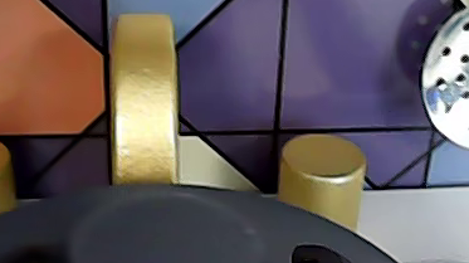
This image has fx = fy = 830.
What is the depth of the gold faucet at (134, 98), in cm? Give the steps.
Actual size ~ 1.6 cm
Endpoints: (111, 98), (177, 98)
Size in the image = 177 - 111 = 66 px
Distance = focal length * actual size / size in the image = 830 * 1.6 / 66 = 20.1 cm
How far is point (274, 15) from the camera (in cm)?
26.0
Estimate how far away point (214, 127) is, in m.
0.278
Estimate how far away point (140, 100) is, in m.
0.193
